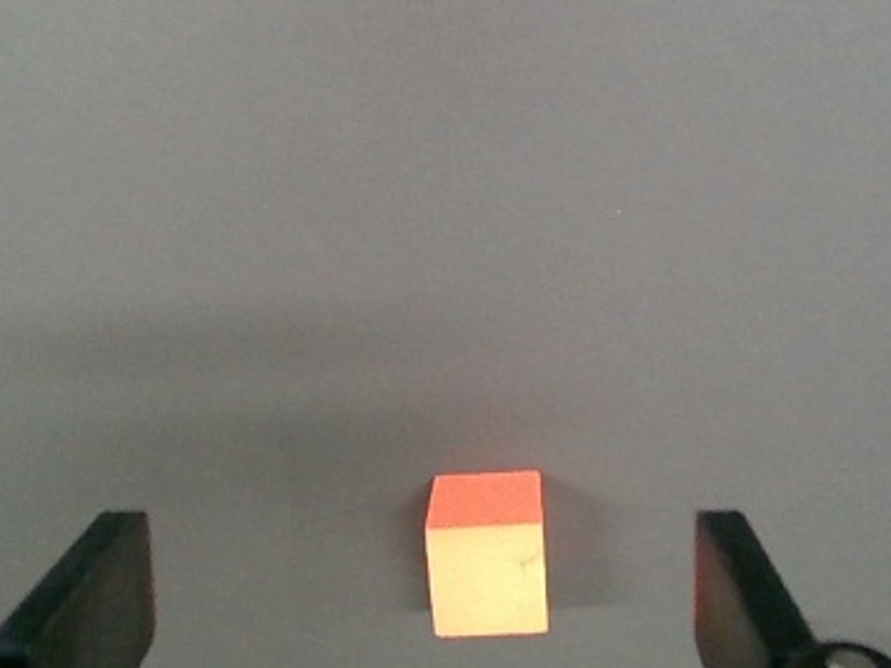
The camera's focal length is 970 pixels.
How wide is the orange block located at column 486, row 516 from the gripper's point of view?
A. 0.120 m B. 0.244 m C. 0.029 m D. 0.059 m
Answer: D
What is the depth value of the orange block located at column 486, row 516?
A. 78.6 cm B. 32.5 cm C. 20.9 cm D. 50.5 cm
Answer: D
